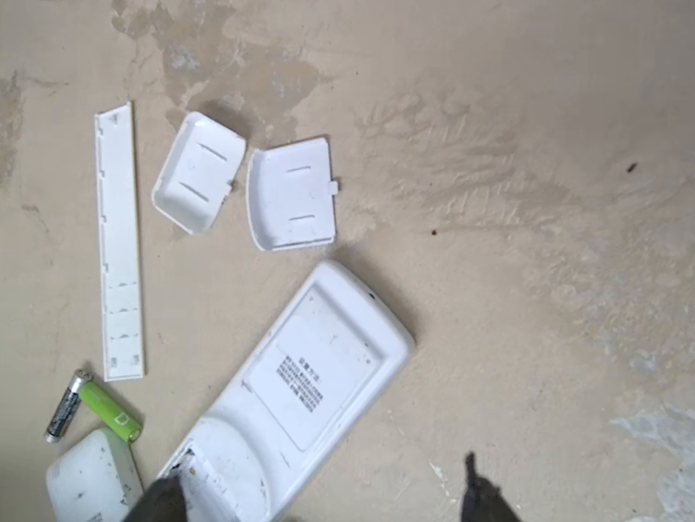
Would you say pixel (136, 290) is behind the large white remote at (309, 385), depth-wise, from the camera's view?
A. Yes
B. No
A
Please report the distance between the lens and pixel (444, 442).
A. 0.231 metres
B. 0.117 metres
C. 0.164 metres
A
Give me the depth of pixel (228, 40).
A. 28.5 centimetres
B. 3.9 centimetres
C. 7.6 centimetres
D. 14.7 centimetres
A
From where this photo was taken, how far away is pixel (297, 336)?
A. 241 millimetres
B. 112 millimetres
A
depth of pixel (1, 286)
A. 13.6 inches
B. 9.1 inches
A
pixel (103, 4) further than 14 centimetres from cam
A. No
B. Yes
B
